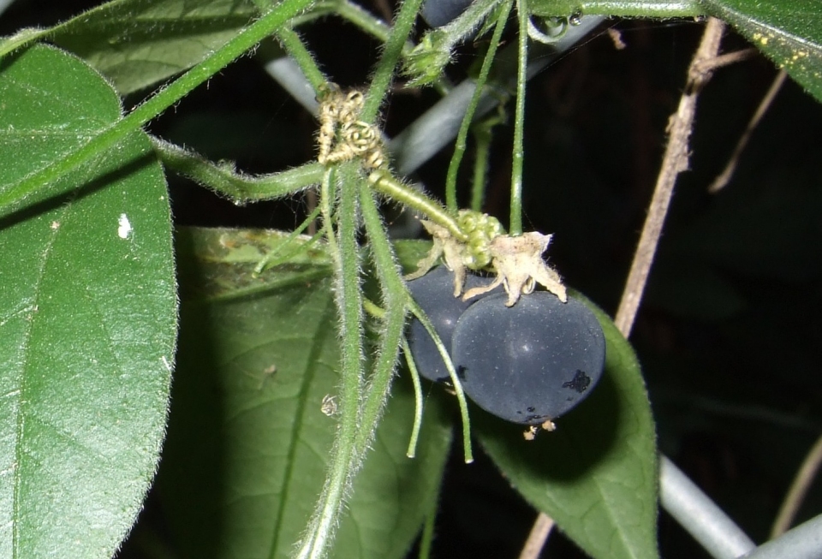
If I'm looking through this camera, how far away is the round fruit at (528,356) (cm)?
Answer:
around 10.9cm
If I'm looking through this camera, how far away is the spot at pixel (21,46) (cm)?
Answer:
around 11.2cm
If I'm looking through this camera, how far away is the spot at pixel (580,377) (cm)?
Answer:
around 11.0cm
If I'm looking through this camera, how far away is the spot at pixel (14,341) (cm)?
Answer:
around 10.1cm
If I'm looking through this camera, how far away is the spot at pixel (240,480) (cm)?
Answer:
around 13.4cm
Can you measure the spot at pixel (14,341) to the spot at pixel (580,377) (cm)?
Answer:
around 4.5cm
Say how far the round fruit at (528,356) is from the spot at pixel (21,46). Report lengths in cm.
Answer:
around 5.0cm
